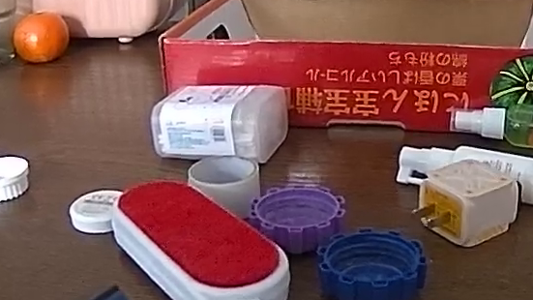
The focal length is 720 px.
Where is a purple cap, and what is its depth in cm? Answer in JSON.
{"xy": [299, 217], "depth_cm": 39.9}
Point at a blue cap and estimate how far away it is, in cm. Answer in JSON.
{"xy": [369, 269], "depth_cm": 35.0}
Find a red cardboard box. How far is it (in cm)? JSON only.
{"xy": [412, 59], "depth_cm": 53.4}
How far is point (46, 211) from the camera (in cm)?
43.1
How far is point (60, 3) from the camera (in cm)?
79.1
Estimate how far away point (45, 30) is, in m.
0.732
